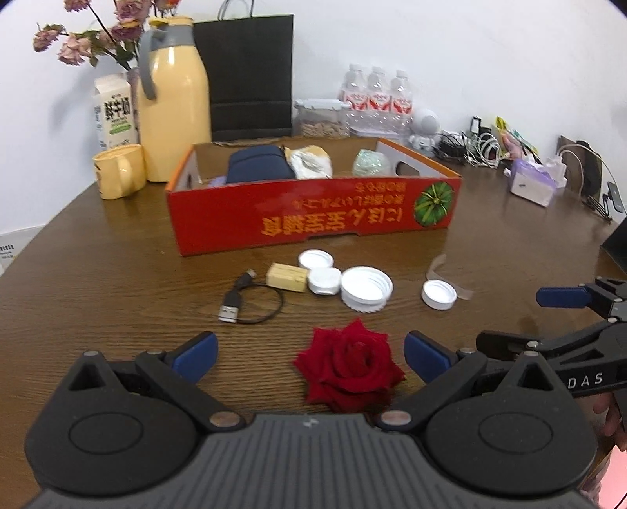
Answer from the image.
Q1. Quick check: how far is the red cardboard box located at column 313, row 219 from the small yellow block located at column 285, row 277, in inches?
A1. About 3.2 inches apart.

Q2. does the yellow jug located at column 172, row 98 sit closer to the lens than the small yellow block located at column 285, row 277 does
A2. No

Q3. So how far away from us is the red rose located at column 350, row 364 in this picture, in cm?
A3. The camera is 15.0 centimeters from the red rose located at column 350, row 364.

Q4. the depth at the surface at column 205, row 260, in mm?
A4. Around 273 millimeters.

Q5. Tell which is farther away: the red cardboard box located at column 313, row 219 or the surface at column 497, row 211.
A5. My answer is the surface at column 497, row 211.

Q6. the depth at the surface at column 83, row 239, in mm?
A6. Approximately 305 millimeters.

